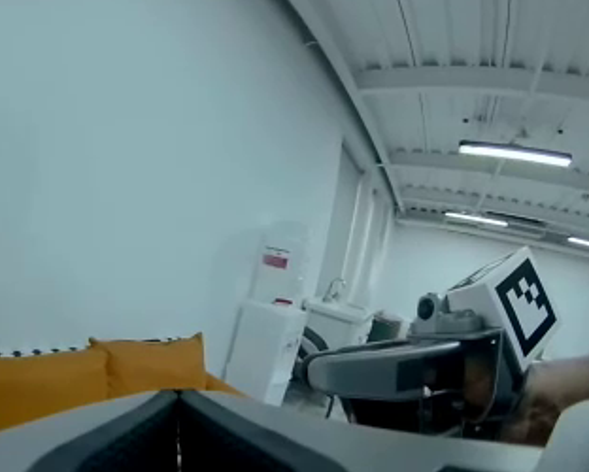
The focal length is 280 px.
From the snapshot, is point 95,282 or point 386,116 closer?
point 95,282

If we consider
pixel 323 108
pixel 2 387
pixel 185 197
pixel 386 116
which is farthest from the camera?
pixel 386 116

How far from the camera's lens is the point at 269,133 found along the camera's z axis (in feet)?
5.527

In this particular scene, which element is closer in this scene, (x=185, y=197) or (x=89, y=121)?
(x=89, y=121)

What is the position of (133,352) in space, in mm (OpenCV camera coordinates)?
(-499, 390, 780)

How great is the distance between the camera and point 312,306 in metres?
2.522

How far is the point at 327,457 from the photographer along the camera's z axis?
0.214 feet

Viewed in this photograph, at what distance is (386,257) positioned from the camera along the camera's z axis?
6.139m

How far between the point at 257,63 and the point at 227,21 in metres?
0.301

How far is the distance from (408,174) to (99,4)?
16.492 feet

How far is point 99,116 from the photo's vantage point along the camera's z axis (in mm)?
741

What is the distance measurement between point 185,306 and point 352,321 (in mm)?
1562

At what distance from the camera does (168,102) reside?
100.4 cm

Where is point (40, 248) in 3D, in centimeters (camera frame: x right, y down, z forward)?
(-72.3, 3.1, 60.6)

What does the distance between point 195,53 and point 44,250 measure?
1.042 m

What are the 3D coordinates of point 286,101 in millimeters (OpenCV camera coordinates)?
(-13, -875, 1841)

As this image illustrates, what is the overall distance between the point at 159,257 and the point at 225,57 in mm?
1038

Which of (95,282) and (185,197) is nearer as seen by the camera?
(95,282)

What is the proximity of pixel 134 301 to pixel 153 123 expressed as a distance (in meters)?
0.702

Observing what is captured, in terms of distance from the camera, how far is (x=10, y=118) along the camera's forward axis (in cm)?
48.4

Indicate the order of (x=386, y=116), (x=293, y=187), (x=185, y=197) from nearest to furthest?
(x=185, y=197) → (x=293, y=187) → (x=386, y=116)

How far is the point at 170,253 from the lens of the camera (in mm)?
1098

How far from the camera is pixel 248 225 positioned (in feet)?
5.226
